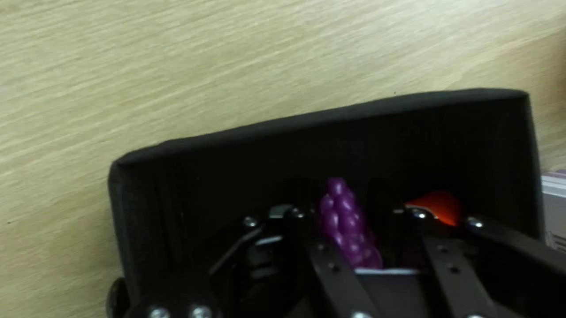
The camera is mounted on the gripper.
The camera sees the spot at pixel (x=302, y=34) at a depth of 7 inches.
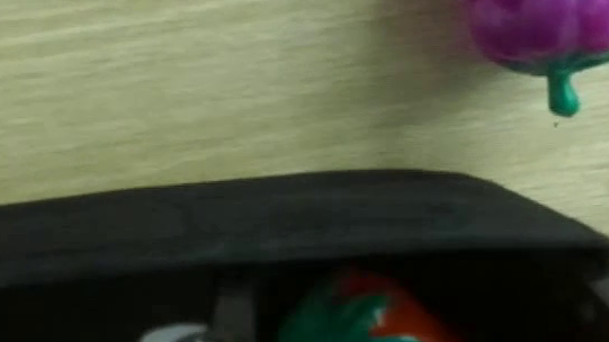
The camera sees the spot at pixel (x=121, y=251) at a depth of 6 inches.
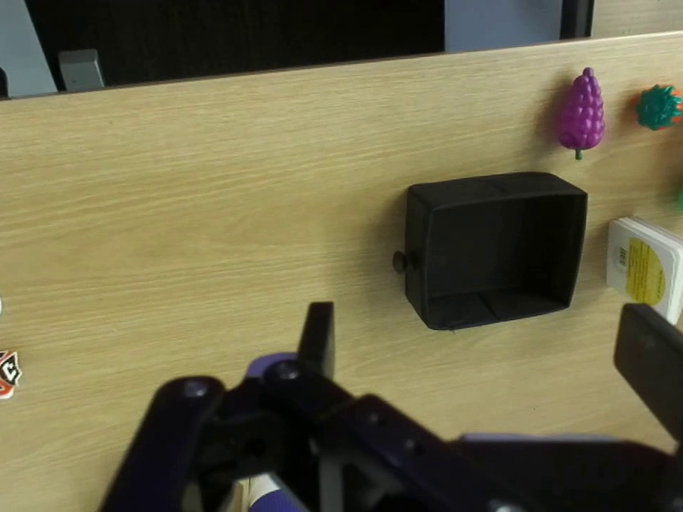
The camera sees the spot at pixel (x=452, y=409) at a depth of 27 inches.
